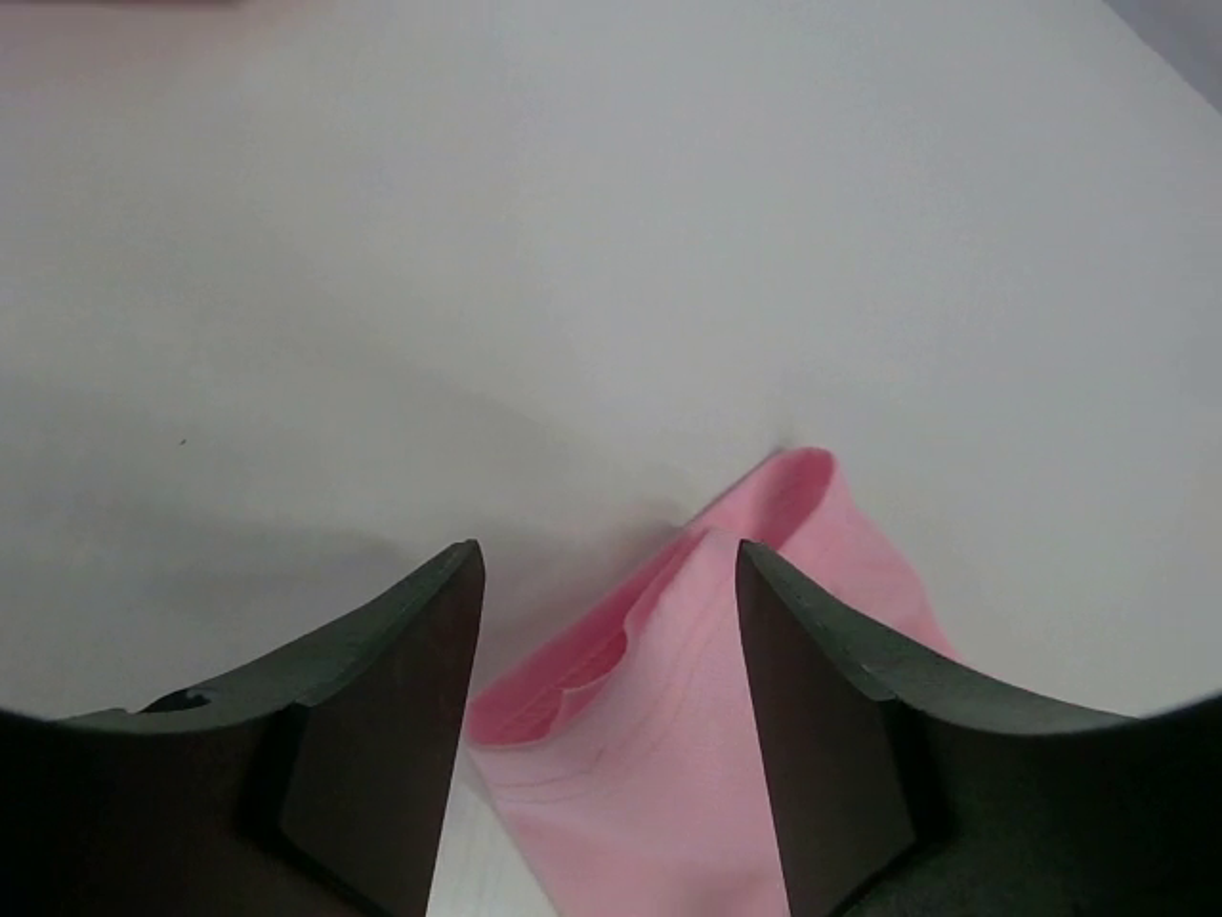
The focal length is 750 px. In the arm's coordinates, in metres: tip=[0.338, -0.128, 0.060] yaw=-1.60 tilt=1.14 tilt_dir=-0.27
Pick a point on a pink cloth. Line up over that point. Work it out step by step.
Pink cloth: pixel (617, 753)
Where the gripper would land: (517, 572)
Error right in the image ~ 0.024 m
Error up in the image ~ -0.045 m
Image right, in the arm's axes = (cos(yaw), sin(yaw)) = (cos(-1.60), sin(-1.60)) = (-0.029, -1.000)
Image up, in the arm's axes = (-sin(yaw), cos(yaw)) = (1.000, -0.029)
Move = error right * image right + error up * image up = 0.024 * (-0.029, -1.000) + (-0.045) * (1.000, -0.029) = (-0.046, -0.023) m
Goal = tip + move = (0.338, -0.128) + (-0.046, -0.023) = (0.292, -0.151) m
Length of the move = sqrt((-0.046)**2 + (-0.023)**2) = 0.051 m
Already lined up (within 0.02 m)? 0.051 >= 0.02, so no
